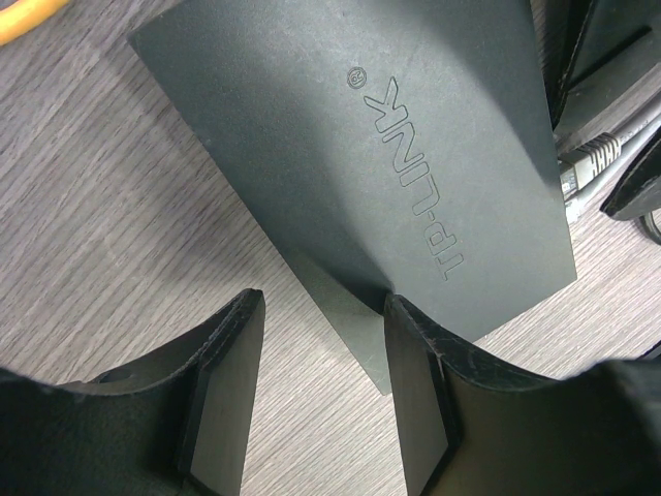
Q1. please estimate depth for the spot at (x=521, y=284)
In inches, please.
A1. 6.5

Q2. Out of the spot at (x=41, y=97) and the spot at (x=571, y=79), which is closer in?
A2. spot at (x=41, y=97)

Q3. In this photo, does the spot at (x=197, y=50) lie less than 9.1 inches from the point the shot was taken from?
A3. yes

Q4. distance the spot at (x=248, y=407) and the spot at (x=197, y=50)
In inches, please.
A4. 3.9

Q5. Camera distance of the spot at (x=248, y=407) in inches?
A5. 4.8

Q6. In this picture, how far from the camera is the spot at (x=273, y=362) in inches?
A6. 7.3

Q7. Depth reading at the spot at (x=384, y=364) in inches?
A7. 6.6

